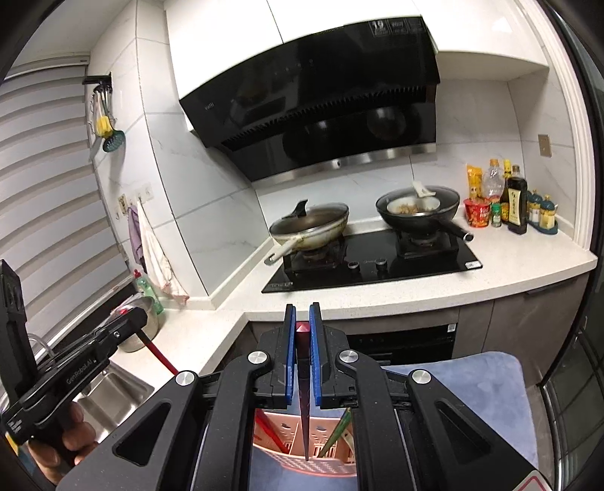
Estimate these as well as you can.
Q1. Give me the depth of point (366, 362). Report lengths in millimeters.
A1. 70 millimeters

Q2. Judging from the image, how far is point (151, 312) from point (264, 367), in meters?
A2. 0.863 meters

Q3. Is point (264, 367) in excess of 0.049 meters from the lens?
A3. yes

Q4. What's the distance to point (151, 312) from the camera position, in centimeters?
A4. 71.3 centimeters

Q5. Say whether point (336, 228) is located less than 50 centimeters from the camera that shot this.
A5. no

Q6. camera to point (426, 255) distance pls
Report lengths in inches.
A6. 28.3 inches

